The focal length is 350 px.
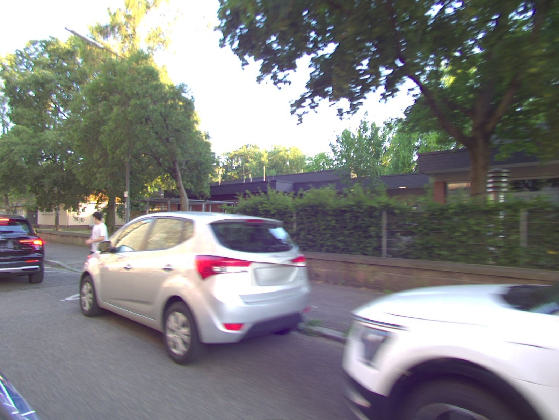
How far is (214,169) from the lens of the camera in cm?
1513

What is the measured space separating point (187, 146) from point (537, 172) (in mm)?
13206

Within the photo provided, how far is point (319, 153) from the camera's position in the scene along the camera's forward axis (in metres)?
64.3

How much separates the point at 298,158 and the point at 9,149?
54.4 metres

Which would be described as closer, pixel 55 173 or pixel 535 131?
pixel 535 131

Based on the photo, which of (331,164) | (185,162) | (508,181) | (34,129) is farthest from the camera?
(331,164)

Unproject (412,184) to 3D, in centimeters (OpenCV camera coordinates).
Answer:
(694, -129, 1818)

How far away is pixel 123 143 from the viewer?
1273 centimetres

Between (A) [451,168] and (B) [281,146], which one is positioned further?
(B) [281,146]

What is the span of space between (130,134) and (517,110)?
11.5m

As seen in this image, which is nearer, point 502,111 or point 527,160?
point 502,111

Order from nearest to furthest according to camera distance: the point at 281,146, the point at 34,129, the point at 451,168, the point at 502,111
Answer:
the point at 502,111 < the point at 451,168 < the point at 34,129 < the point at 281,146

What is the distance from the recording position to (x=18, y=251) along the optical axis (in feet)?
23.9

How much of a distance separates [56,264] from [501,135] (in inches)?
529

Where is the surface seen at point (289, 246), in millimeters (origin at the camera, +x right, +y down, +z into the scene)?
(123, 428, 4159)

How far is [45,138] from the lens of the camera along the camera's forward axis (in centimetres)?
1934

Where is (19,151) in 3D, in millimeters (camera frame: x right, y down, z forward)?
(-14064, -3103, 18719)

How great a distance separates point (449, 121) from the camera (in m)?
8.18

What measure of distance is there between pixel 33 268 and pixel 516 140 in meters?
11.5

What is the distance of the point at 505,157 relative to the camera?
27.8 feet

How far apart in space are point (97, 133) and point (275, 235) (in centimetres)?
1261

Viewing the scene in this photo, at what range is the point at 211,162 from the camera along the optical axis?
15546 millimetres

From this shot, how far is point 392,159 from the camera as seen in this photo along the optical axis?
4056 cm
